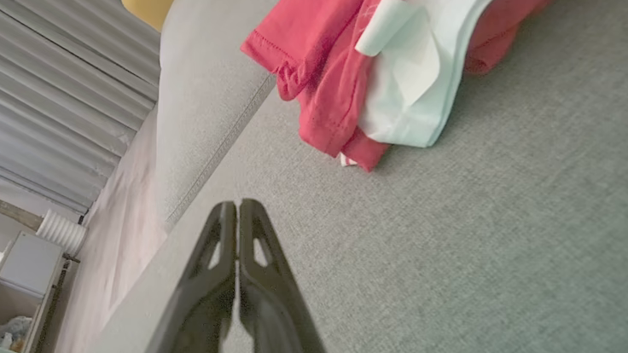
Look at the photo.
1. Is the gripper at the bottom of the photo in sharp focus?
No, it's slightly blurry
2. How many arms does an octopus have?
An octopus has eight arms.
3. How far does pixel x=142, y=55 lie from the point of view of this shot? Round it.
Approx. 3.4 m.
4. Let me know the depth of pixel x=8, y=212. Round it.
Approx. 2.9 m.
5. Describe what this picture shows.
A dark gripper reaches over a grey fabric sofa where red and pale mint cloth lies in a pile, with a light wooden floor and grey curtains off to the left.
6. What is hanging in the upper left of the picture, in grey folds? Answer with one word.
Curtain
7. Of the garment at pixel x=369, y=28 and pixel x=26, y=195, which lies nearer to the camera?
The garment at pixel x=369, y=28.
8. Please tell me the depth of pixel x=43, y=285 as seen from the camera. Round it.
Approx. 2.4 m.
